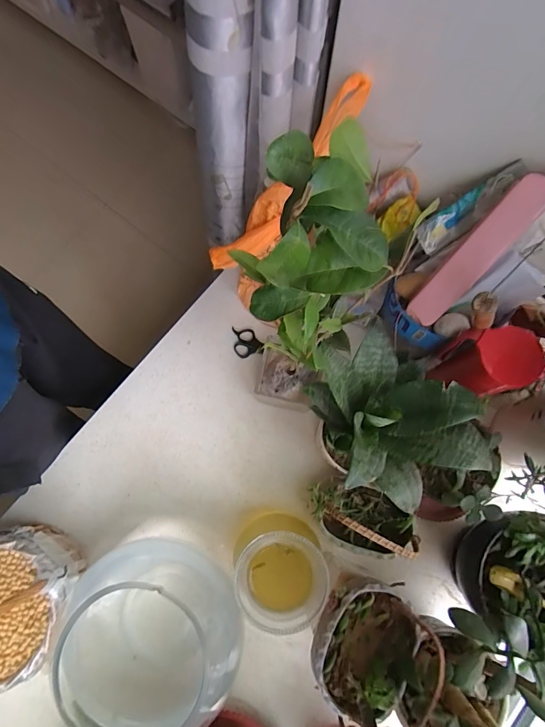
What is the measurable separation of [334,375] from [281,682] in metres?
0.475

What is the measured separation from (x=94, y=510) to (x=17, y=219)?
50.20 inches

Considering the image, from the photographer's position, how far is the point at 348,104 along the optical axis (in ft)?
1.889

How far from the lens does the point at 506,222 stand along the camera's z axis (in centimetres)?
46.3

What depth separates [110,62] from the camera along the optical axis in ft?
5.376

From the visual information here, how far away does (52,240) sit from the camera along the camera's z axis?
1.443 meters

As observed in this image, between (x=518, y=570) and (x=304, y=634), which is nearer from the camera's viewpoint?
(x=518, y=570)

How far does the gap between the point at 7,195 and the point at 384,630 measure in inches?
68.37

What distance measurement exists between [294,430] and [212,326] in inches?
9.42

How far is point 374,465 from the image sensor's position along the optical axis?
0.442 meters

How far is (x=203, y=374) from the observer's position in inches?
26.19

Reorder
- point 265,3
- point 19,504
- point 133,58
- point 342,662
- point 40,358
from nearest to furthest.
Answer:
point 342,662 → point 265,3 → point 40,358 → point 19,504 → point 133,58

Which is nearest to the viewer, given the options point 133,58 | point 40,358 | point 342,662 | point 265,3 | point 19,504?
point 342,662

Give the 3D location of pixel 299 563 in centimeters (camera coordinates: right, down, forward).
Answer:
(3.5, 26.2, 46.8)

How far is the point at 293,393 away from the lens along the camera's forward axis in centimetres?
56.8

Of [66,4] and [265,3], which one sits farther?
[66,4]

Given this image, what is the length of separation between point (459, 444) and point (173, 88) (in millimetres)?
1609

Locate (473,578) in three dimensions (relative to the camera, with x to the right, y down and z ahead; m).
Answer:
(0.271, 0.292, 0.490)

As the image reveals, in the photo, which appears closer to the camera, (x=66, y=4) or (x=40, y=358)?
(x=40, y=358)

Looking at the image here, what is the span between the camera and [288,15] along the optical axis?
469 millimetres

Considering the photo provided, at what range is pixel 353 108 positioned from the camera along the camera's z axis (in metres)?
0.579

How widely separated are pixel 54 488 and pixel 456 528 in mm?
666

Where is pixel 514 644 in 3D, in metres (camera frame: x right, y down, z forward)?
(0.236, 0.274, 0.349)
